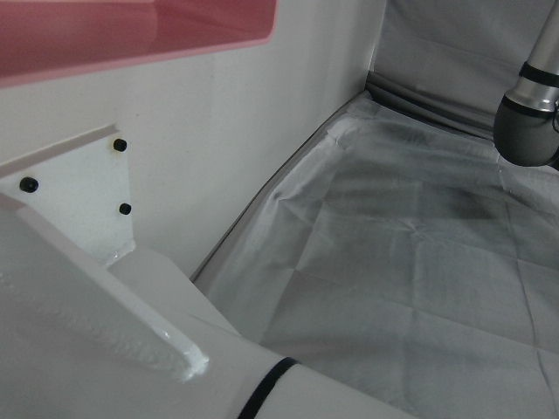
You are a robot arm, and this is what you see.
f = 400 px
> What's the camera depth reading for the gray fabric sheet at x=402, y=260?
The gray fabric sheet at x=402, y=260 sits 68.6 cm from the camera.
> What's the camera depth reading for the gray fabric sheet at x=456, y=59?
From the viewpoint of this photo, the gray fabric sheet at x=456, y=59 is 117.3 cm away.
